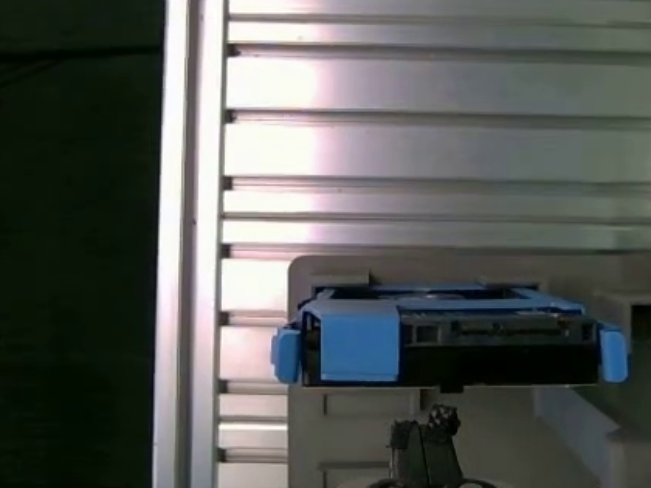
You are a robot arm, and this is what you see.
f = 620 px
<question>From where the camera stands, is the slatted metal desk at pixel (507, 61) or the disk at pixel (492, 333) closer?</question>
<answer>The disk.</answer>
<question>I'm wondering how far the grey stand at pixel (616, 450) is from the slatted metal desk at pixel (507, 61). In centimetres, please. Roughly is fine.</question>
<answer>23 cm.</answer>
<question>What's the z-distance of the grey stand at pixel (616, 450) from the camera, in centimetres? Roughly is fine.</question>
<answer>21 cm.</answer>
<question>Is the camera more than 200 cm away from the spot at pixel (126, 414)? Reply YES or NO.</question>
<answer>NO.</answer>
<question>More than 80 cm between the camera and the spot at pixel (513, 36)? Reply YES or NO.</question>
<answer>NO.</answer>
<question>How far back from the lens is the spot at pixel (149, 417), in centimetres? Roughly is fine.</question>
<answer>120 cm.</answer>
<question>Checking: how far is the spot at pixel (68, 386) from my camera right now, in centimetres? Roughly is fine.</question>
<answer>122 cm.</answer>
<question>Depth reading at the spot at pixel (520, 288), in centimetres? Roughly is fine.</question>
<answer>31 cm.</answer>
